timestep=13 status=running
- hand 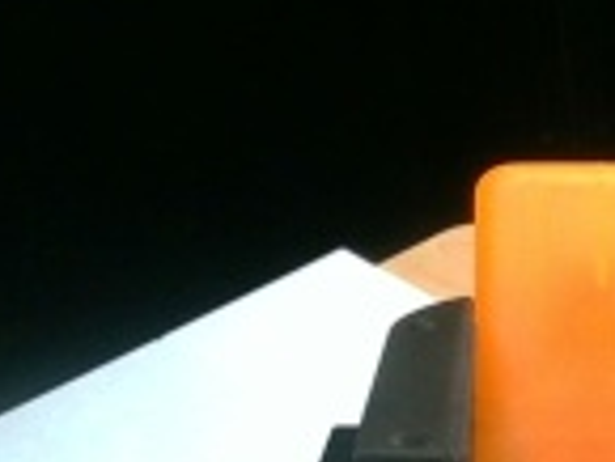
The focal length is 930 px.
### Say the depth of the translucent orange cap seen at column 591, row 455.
86 mm

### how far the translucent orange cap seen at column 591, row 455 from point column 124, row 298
934 mm

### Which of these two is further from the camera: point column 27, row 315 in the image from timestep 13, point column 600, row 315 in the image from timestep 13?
point column 27, row 315 in the image from timestep 13

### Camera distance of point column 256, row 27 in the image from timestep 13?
1013 mm

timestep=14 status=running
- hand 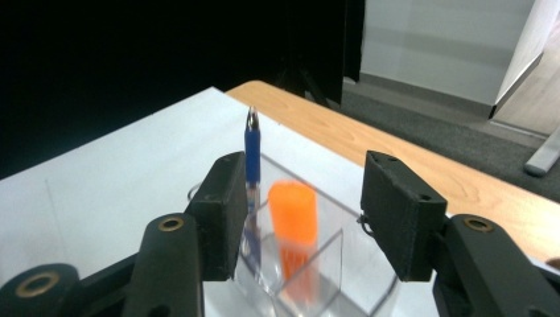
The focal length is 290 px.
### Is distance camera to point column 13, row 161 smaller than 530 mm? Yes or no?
no

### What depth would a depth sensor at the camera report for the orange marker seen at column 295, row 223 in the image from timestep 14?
152 mm

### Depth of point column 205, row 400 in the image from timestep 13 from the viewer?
475 mm

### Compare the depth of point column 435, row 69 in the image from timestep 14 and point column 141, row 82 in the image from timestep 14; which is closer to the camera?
point column 141, row 82 in the image from timestep 14

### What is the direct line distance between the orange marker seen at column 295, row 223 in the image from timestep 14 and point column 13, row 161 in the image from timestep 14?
870 mm

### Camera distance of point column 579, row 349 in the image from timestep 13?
89 mm

